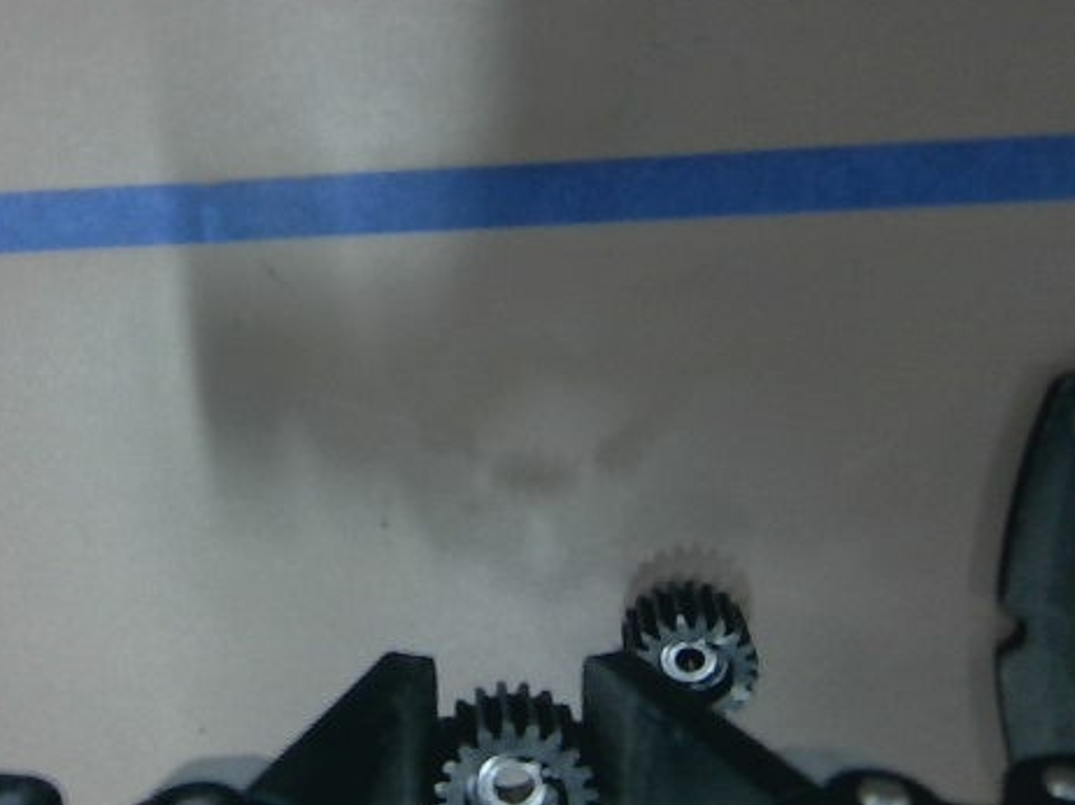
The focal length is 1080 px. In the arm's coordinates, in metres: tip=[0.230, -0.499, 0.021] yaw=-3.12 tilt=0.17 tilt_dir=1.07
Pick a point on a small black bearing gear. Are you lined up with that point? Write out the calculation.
Small black bearing gear: at (520, 792)
Spot straight below the gripper: (504, 691)
Gap right in the image: about 0.002 m
Gap up in the image: about -0.002 m
Image right, in the arm's axes = (cos(yaw), sin(yaw)) = (cos(-3.12), sin(-3.12)) = (-1.000, -0.022)
Image up, in the arm's axes = (-sin(yaw), cos(yaw)) = (0.022, -1.000)
Move = gap right * image right + gap up * image up = 0.002 * (-1.000, -0.022) + (-0.002) * (0.022, -1.000) = (-0.002, 0.002) m
New position = tip + move = (0.230, -0.499) + (-0.002, 0.002) = (0.228, -0.497) m
Length of the move = sqrt((-0.002)^2 + 0.002^2) = 0.003 m
Lined up (within 0.02 m)? 0.003 < 0.02, so yes
